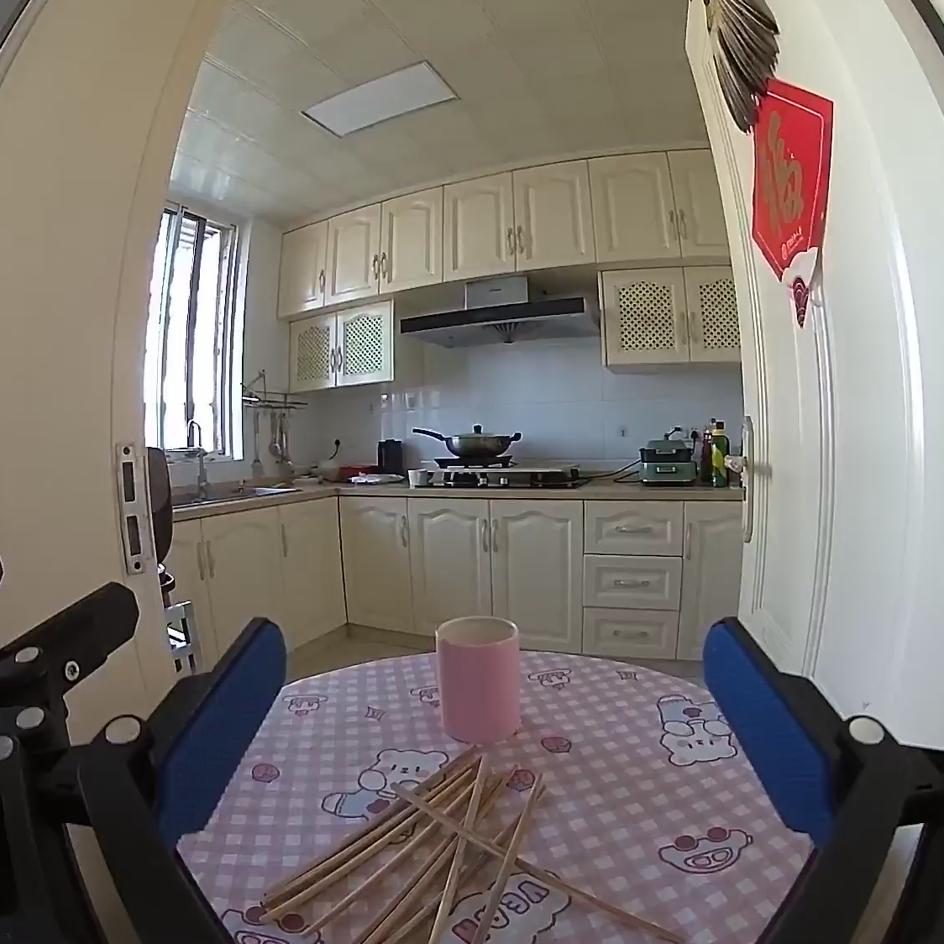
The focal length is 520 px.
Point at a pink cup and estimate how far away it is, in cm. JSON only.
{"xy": [474, 647], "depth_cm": 44.7}
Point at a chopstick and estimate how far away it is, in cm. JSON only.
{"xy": [474, 837], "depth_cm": 29.6}
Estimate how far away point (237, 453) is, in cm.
253.8
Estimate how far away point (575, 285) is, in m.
2.371
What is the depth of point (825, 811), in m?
0.059
